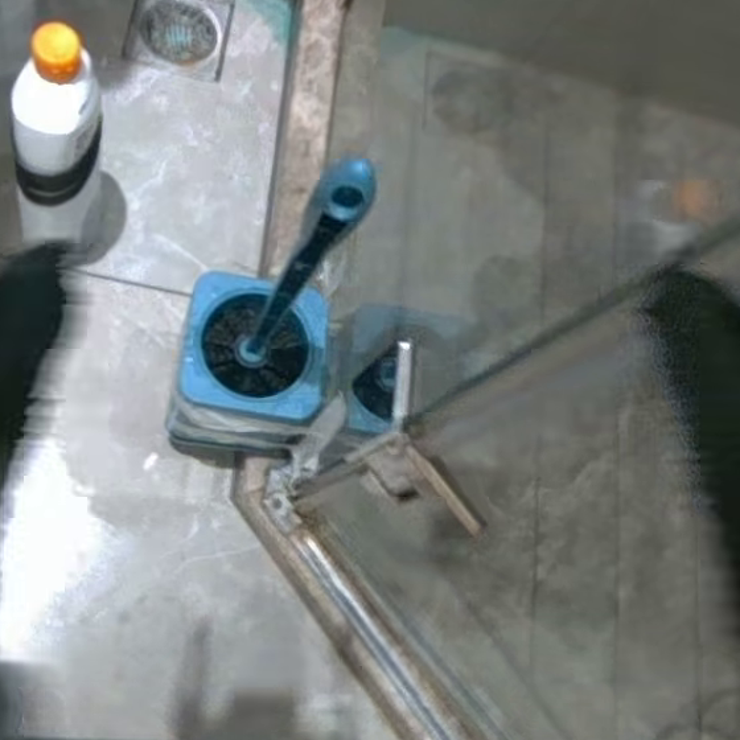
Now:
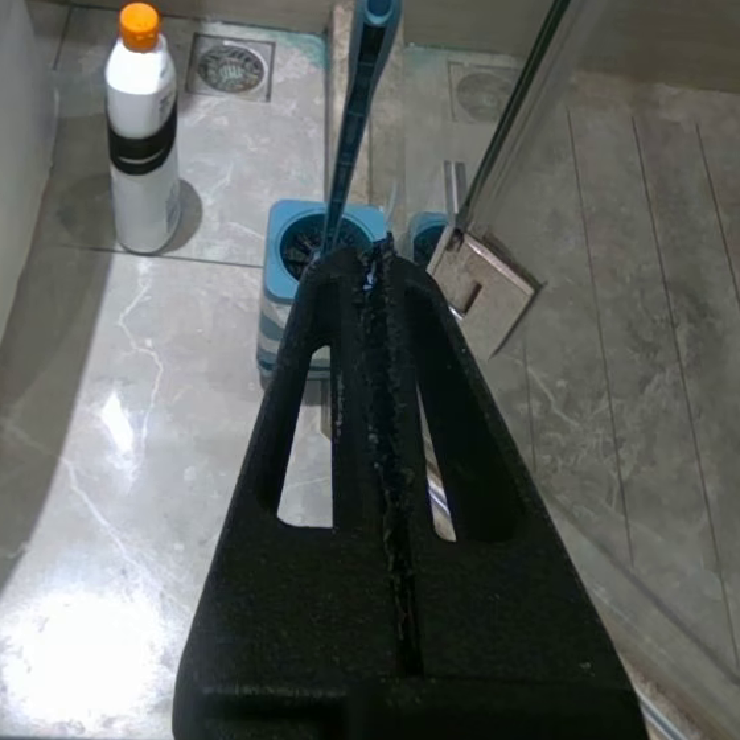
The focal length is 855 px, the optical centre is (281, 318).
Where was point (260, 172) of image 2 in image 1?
[198, 173]
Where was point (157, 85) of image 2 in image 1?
[75, 122]
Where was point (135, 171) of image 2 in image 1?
[44, 201]
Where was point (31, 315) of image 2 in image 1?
out of view
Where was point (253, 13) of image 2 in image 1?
out of view
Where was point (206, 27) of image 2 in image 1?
out of view
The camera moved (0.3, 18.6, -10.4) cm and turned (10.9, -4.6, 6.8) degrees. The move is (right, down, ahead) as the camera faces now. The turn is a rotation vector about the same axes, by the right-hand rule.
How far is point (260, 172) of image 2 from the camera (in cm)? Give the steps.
In image 1: (198, 173)
Lens distortion: small
With the camera's turn undone = (198, 173) rotated by (-10.9, 4.6, -6.8) degrees = (261, 344)
Disparity in y = 344 - 172 = 172 px
Pixels from centre = 344 - 318 = 26 px
Depth = (focal length * move down - pixels from centre * move ahead) / disparity = (855 * 18.6 - 26 * (-10.4)) / 172 = (15903 - (-270.4)) / 172 = 16173.4 / 172 = 94.0 cm
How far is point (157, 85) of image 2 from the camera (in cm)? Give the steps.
In image 1: (75, 122)
Lens distortion: small
With the camera's turn undone = (75, 122) rotated by (-10.9, 4.6, -6.8) degrees = (139, 310)
Disparity in y = 310 - 85 = 225 px
Pixels from centre = 310 - 318 = -8 px
Depth = (focal length * move down - pixels from centre * move ahead) / disparity = (855 * 18.6 - (-8) * (-10.4)) / 225 = (15903 - 83.2) / 225 = 15819.8 / 225 = 70.3 cm
